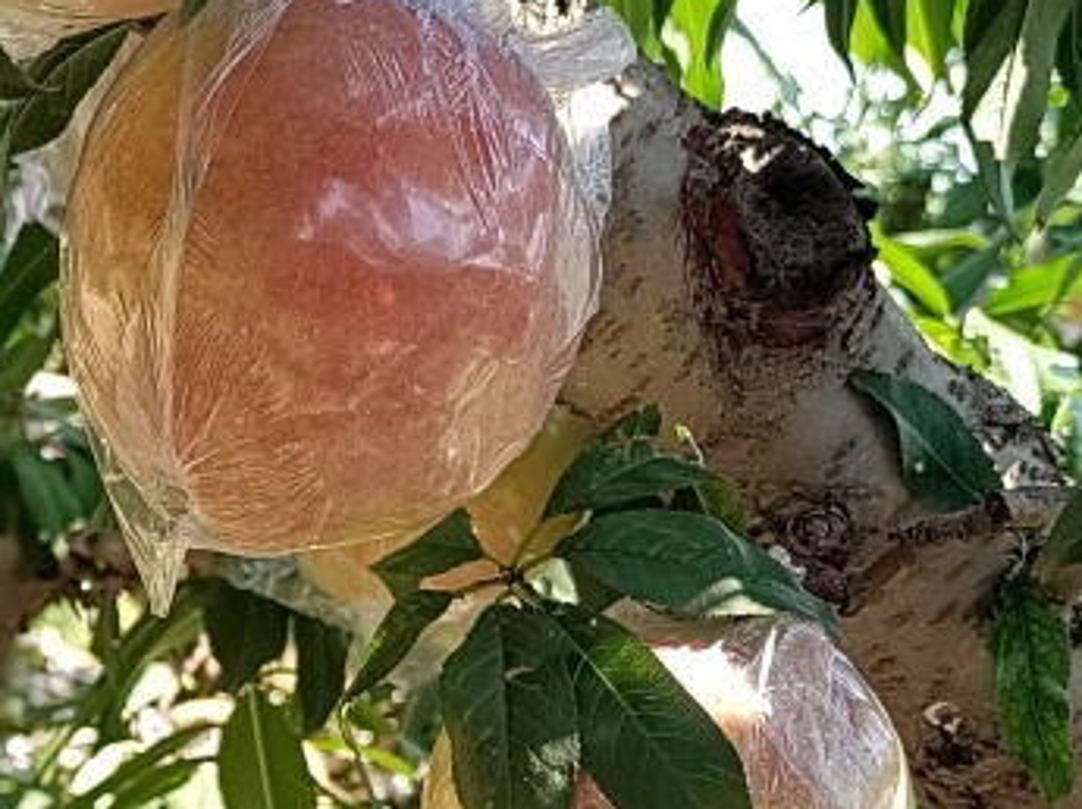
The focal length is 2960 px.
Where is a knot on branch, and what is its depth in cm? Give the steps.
Location: (773, 227)
Edge pixels: (716, 114), (826, 337)
Apparent size = sqrt((826 - 716)**2 + (337 - 114)**2) = 249 px
Real size ~ 5.3 cm
Distance from the camera = focal length * real size / apparent size = 2960 * 5.3 / 249 = 63.0 cm
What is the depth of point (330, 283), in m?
0.518
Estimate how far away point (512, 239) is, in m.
0.526
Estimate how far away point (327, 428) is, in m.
0.526
